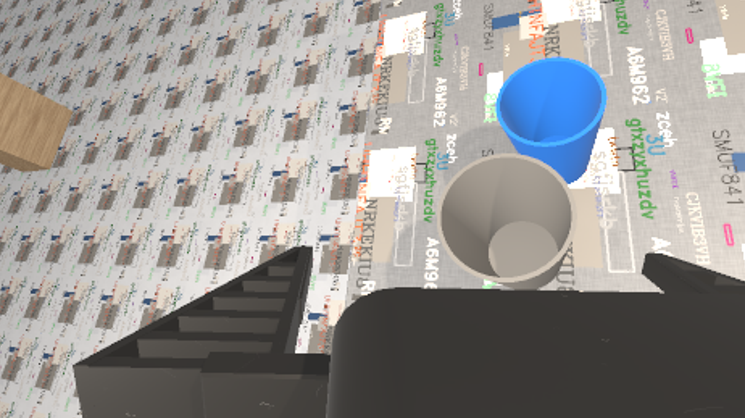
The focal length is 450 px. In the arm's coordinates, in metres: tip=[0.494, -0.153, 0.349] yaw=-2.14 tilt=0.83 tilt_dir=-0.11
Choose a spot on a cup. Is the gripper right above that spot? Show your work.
Cup: pixel (508, 220)
Where the gripper would land if it went straight down: (548, 337)
Error right in the image ≈ -0.017 m
Error up in the image ≈ 0.096 m
Image right, in the arm's axes = (cos(yaw), sin(yaw)) = (cos(-2.14), sin(-2.14)) = (-0.539, -0.842)
Image up, in the arm's axes = (-sin(yaw), cos(yaw)) = (0.842, -0.539)
Move = error right × image right + error up × image up = -0.017 × (-0.539, -0.842) + 0.096 × (0.842, -0.539) = (0.090, -0.037) m
Target = tip + move = (0.494, -0.153) + (0.090, -0.037) = (0.584, -0.190) m
Distance to move = √(0.090² + (-0.037)²) = 0.097 m
Lined up (within 0.02 m)? 0.097 ≥ 0.02, so no
